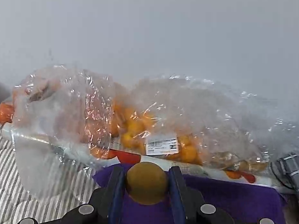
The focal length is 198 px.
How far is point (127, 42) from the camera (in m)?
0.321
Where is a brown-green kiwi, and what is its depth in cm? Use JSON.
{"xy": [146, 182], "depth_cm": 11.4}
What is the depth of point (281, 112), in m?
0.415
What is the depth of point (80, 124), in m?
0.298
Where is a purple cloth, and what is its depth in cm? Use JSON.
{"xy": [230, 203], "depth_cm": 31.8}
